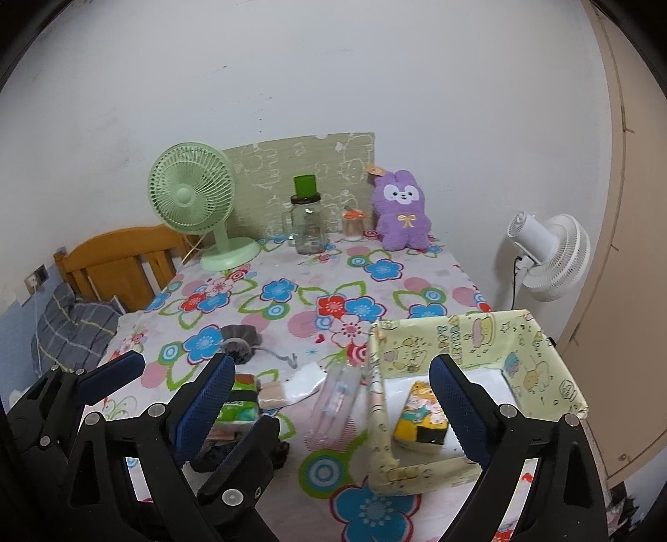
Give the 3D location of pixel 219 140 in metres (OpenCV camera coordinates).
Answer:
(-0.312, -0.405, 0.583)

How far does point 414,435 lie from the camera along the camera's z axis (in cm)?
20.4

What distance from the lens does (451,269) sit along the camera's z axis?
20.03 inches

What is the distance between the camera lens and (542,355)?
0.193 meters

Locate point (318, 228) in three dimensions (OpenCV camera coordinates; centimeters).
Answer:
(-3.1, -13.5, 59.2)

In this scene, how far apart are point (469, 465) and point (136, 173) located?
3.285ft

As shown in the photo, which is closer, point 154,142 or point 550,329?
point 154,142

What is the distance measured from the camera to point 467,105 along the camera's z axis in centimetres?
51.3

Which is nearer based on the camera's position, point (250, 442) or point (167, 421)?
point (167, 421)

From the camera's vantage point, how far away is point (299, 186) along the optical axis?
0.547 meters

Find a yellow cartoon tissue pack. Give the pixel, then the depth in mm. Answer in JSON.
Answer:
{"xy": [421, 417], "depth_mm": 218}

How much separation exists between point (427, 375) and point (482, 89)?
76.9 cm

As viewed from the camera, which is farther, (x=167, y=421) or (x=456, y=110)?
(x=456, y=110)

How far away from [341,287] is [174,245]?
0.588 meters

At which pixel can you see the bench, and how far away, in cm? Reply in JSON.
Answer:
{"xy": [417, 267], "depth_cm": 52.8}

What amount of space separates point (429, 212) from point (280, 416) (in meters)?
0.664

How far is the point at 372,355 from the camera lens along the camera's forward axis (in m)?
0.215

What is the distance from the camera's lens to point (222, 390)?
9.3 cm

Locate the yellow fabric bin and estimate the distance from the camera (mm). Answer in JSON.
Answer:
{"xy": [542, 350], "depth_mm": 194}

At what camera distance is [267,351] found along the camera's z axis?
36.2 centimetres
